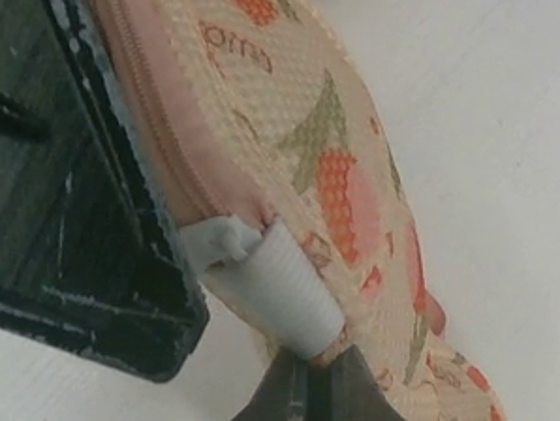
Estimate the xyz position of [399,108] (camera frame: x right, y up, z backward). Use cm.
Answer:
(6.2, 5.2, -38.0)

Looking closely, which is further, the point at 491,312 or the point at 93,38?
the point at 491,312

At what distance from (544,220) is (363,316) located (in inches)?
10.82

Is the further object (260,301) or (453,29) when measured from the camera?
(453,29)

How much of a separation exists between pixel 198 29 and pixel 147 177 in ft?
0.155

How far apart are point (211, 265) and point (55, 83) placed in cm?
4.2

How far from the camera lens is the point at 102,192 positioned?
95 mm

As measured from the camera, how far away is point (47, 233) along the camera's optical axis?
93mm

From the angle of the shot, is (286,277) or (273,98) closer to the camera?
(286,277)

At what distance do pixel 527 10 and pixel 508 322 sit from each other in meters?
0.172

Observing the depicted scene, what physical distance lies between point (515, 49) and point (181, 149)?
321 millimetres

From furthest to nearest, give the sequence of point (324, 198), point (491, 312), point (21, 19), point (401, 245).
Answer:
point (491, 312) > point (401, 245) > point (324, 198) > point (21, 19)

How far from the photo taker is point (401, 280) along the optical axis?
16.7 centimetres

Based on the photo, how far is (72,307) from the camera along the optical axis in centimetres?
9.5

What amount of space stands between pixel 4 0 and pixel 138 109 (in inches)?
1.58

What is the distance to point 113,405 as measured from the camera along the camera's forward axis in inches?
12.87

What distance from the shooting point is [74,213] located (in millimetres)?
94

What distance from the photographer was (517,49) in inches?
15.73

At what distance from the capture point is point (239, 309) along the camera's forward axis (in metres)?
0.126

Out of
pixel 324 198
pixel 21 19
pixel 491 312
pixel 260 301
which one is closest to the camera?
pixel 21 19

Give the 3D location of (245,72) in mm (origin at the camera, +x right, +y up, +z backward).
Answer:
(-6, 26, -142)

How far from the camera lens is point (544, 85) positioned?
0.399 m

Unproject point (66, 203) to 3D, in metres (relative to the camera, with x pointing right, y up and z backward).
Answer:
(-0.026, 0.001, -0.093)
